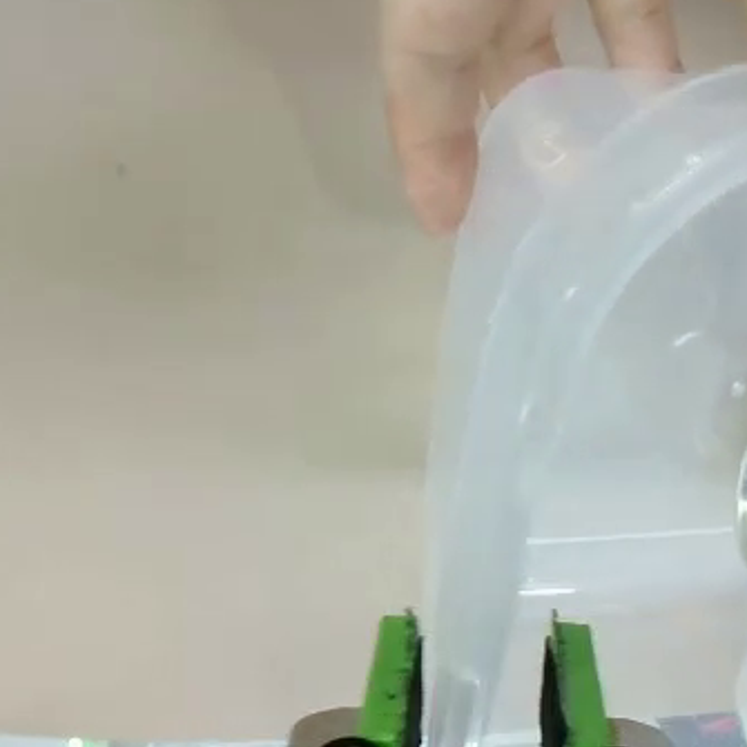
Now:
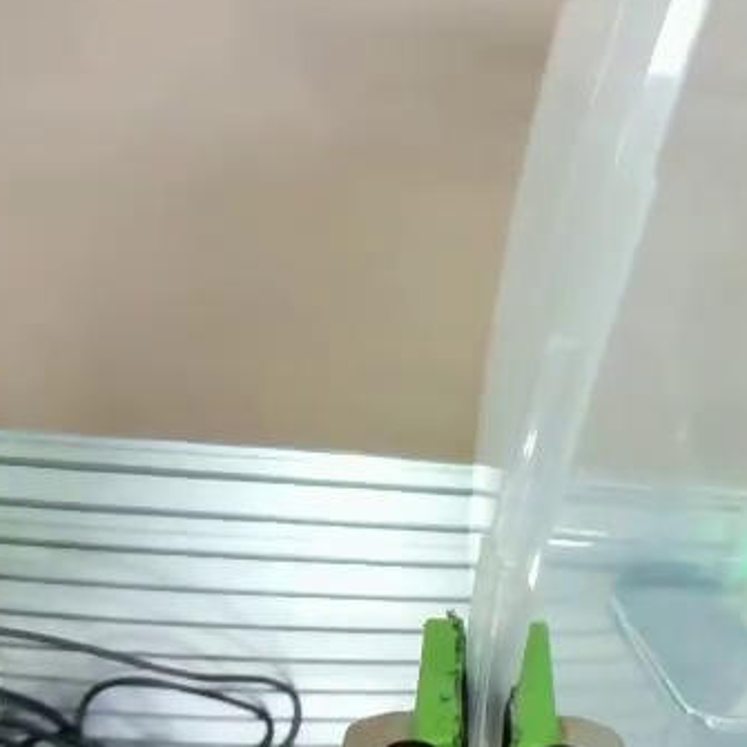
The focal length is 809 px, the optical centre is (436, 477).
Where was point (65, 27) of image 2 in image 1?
[246, 520]
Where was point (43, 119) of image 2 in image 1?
[236, 582]
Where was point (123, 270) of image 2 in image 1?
[311, 664]
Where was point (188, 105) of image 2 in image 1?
[361, 570]
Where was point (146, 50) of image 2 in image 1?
[322, 535]
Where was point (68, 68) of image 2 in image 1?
[253, 548]
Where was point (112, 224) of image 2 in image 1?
[301, 640]
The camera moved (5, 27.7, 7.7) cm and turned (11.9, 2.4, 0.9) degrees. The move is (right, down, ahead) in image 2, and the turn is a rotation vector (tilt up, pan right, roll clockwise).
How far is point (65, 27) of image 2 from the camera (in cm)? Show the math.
Same point in image 1: (246, 520)
Lens distortion: too large to triangulate
Depth ≈ 26.8 cm
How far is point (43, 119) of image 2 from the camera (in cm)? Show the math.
Same point in image 1: (236, 582)
Lens distortion: too large to triangulate
Depth ≈ 28.2 cm
